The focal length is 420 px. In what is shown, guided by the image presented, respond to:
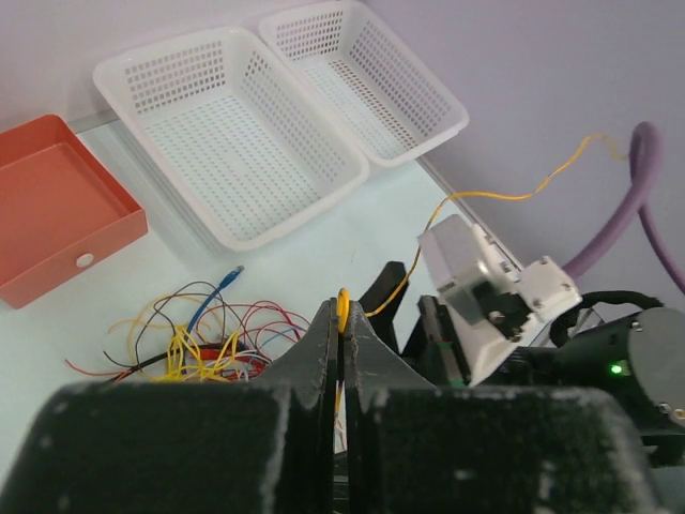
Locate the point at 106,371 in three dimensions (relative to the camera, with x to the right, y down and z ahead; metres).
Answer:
(-0.294, 0.136, 0.509)

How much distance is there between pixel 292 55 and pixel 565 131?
51.0 cm

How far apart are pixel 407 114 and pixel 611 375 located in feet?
2.415

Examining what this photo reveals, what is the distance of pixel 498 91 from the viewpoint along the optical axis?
721mm

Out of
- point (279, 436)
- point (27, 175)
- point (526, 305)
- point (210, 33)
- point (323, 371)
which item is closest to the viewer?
point (279, 436)

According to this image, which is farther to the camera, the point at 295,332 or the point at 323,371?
the point at 295,332

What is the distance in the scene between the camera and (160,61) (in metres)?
0.623

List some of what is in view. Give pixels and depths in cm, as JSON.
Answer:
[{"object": "baskets", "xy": [171, 80], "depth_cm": 65.7}]

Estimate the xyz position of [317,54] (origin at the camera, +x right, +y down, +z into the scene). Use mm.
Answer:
(-59, -418, 845)

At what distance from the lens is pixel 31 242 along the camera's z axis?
54.1 cm

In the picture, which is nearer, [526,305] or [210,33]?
[526,305]

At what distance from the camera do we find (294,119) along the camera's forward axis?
69.3 cm

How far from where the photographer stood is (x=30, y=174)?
0.575 metres

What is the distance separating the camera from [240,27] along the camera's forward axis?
28.15 inches

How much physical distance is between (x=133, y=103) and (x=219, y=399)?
2.371ft

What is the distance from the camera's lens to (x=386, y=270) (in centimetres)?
26.4

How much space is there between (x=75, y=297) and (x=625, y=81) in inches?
31.44

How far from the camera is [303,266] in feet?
2.134
